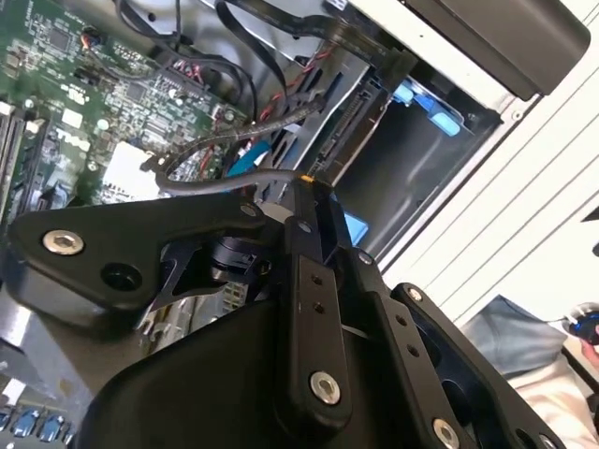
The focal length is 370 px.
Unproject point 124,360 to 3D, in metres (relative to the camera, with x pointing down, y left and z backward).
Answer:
(0.025, 0.031, -0.066)

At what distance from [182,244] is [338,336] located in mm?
43

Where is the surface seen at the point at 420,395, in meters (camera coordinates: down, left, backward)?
(0.034, -0.024, -0.072)

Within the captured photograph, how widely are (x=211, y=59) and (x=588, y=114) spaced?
1.133 feet

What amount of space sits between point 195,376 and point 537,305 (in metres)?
0.763

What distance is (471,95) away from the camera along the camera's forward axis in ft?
0.533

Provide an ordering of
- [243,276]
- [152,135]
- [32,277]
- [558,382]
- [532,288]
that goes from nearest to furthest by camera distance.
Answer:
[32,277], [243,276], [152,135], [532,288], [558,382]

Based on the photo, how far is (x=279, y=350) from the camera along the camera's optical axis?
0.242 ft

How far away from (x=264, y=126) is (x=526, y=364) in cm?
85.4

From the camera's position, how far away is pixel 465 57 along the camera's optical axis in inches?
6.03

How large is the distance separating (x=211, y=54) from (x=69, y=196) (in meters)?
0.181

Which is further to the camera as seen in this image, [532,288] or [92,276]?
[532,288]

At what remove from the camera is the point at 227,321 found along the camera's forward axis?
7.9 cm

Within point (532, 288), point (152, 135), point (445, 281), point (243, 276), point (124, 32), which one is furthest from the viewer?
point (532, 288)

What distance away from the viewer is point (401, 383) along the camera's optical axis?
74 millimetres

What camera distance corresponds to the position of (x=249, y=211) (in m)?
0.112

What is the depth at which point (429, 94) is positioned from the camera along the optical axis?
0.175 m

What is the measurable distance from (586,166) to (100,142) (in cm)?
46.9

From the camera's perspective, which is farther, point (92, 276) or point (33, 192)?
point (33, 192)

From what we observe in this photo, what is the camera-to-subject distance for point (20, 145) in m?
0.285

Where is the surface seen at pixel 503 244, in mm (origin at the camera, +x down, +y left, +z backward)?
(25, -238, -429)

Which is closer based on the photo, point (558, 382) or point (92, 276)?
point (92, 276)

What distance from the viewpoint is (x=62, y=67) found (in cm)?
27.8
